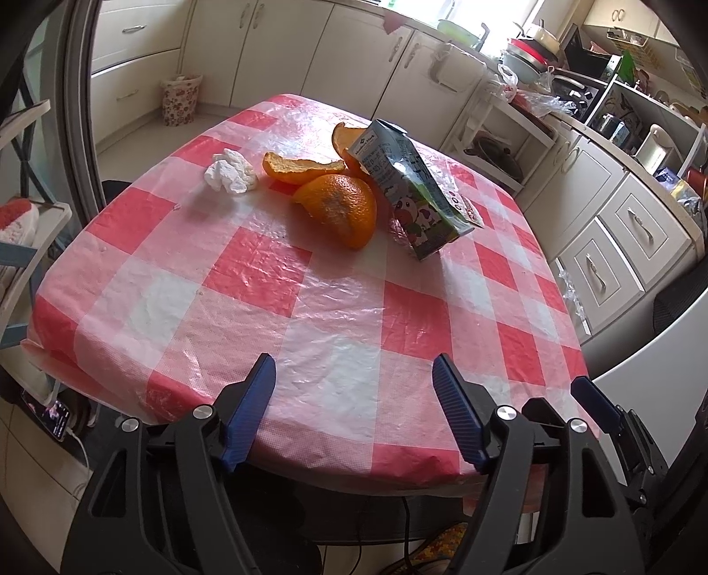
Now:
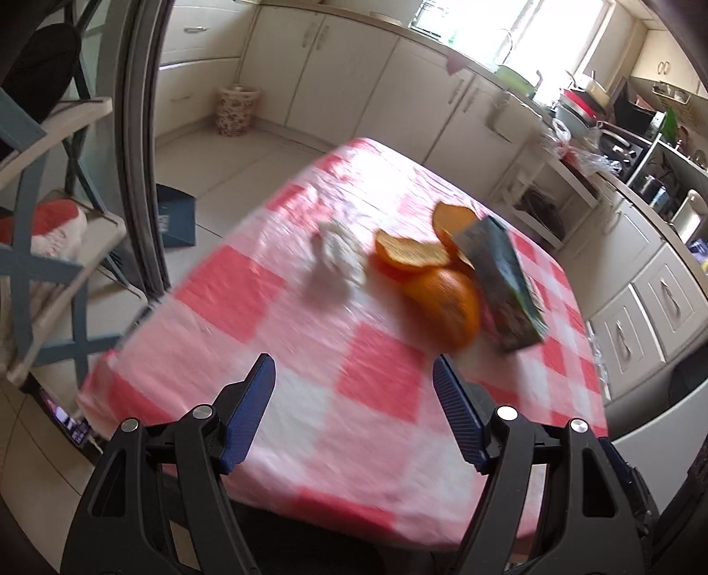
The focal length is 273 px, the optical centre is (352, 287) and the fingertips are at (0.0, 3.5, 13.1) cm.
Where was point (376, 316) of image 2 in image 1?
[259, 222]
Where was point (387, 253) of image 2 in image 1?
[272, 168]
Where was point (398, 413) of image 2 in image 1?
[270, 306]
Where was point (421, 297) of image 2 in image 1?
[305, 200]
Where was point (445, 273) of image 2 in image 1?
[333, 177]
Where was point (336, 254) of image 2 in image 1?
[217, 172]
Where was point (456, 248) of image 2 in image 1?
[357, 161]
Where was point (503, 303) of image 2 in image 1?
[404, 198]
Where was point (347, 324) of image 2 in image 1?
[227, 230]
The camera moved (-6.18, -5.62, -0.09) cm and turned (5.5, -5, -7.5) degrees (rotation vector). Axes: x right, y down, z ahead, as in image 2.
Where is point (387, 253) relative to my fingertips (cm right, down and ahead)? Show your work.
In image 1: (272, 168)
Lens distortion: too large to triangulate
Depth by eye ≈ 21.1 cm
Right of the camera = (x − centre x) × depth ÷ focal length = (387 − 352) × 21.1 ÷ 273 = 2.7 cm
Down from the camera = (y − centre y) × depth ÷ focal length = (253 − 287) × 21.1 ÷ 273 = -2.6 cm
From the fingertips = (right, down, depth) − fingertips = (2.7, -2.6, 21.1) − (0.0, 3.5, 13.1) = (2.7, -6.1, 8.0) cm
Between the fingers? no
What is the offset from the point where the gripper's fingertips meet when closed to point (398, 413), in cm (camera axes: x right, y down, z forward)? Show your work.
In image 1: (270, 306)
Lens distortion: small
With the camera's turn undone = (270, 306) rotated by (-5.5, 5, 7.5) degrees = (291, 323)
Disparity in x = 291 − 398 = -107 px
Pixels from centre = 291 − 352 = -61 px
Depth = (focal length × move right − pixels from centre × move ahead) ÷ disparity = (273 × (-6.18) − (-61) × (-0.09)) ÷ (-107) = (-1687.14 − 5.49) ÷ (-107) = -1692.63 ÷ (-107) = 15.8 cm
Right of the camera ≈ 3.0 cm
Down from the camera ≈ 8.0 cm
From the fingertips = (right, down, depth) − fingertips = (3.0, 8.0, 15.8) − (0.0, 3.5, 13.1) = (3.0, 4.5, 2.7) cm
Between the fingers? no
